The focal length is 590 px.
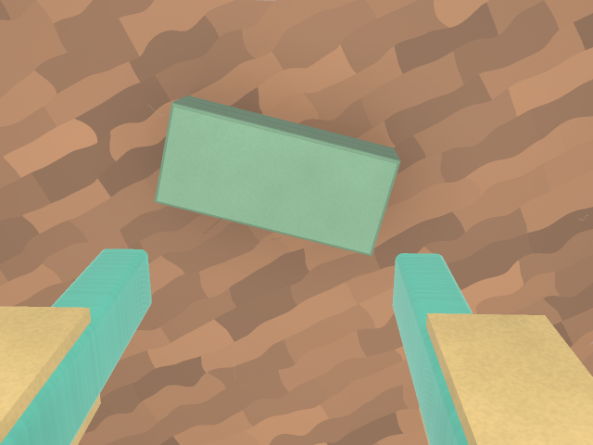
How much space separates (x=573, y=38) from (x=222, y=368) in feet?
0.700

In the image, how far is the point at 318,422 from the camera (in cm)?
29.8

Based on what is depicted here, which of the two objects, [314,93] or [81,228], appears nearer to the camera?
[314,93]

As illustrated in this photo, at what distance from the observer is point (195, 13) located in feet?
0.789

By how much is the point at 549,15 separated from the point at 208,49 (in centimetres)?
13.8

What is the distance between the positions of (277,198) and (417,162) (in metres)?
0.065

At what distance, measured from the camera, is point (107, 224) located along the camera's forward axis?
0.271 m

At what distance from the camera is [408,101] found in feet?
0.810

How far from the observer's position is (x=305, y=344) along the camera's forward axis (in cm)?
28.4

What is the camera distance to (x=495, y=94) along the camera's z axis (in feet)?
0.801

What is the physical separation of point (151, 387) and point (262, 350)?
0.197 feet

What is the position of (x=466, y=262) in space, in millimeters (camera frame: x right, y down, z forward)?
(77, 18, 267)

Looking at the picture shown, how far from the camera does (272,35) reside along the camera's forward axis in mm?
242

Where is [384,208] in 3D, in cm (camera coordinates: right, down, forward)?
(3.4, -0.6, 23.2)

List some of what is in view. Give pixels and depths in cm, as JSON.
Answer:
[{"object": "block", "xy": [275, 174], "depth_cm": 23.0}]

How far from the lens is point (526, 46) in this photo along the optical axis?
23.8 cm
